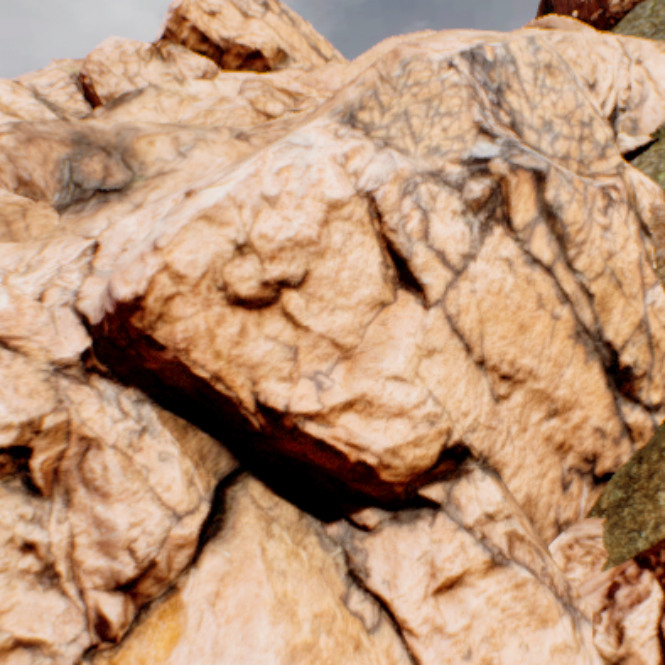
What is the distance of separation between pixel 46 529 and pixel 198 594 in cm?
386

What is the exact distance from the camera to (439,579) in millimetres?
13304

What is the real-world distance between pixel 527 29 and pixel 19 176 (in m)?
31.5

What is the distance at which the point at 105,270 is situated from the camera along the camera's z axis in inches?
708

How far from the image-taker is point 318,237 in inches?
546

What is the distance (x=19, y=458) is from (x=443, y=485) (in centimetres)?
1009

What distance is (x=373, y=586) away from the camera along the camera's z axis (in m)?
14.1

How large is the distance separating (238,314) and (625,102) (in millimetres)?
31079

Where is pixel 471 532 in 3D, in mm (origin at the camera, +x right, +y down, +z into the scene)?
(3717, 5274, 13539)

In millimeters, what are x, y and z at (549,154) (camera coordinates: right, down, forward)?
(7428, -6017, 17789)

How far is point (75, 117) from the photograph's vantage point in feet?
115

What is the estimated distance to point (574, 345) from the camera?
52.3ft

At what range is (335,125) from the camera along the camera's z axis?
16.7m

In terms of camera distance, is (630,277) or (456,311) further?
(630,277)

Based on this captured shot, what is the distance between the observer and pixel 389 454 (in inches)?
512

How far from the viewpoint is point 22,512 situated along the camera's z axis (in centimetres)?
1364

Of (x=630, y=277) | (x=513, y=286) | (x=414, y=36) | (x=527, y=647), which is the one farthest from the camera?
(x=414, y=36)

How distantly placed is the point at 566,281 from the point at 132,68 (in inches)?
1150

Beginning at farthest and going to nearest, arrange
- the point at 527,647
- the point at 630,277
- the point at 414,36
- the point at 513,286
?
the point at 414,36 > the point at 630,277 > the point at 513,286 > the point at 527,647

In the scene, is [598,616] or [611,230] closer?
[598,616]

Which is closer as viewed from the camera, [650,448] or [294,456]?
[294,456]

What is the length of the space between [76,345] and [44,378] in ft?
4.37

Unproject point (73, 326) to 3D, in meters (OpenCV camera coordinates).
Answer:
(-6.76, -0.10, 15.72)
